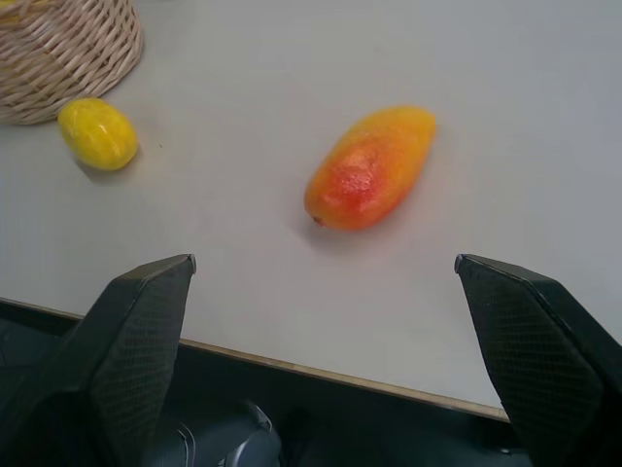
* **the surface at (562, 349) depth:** 0.06 m.
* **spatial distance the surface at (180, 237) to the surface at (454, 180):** 0.20 m.
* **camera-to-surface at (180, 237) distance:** 0.29 m.
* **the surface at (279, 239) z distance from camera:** 0.27 m.
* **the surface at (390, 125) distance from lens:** 0.24 m.
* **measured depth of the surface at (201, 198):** 0.30 m.
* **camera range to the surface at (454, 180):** 0.26 m.
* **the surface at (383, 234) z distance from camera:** 0.25 m.
